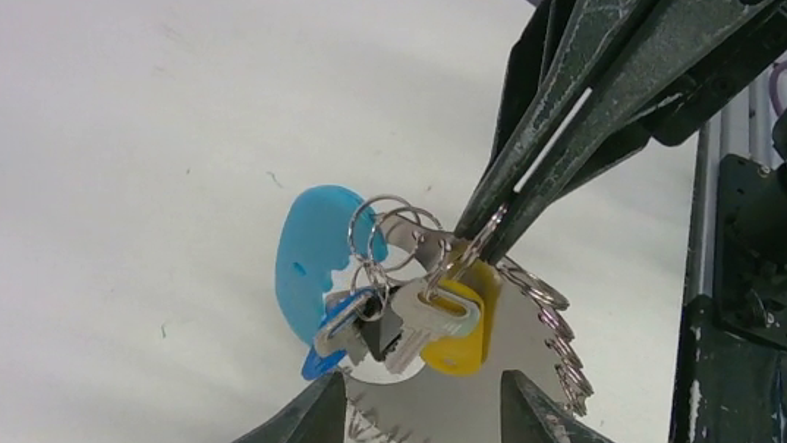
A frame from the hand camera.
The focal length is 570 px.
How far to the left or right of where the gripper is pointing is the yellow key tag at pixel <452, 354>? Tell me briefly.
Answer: Estimate: 9 mm right.
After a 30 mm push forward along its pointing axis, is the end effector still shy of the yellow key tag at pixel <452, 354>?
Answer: no
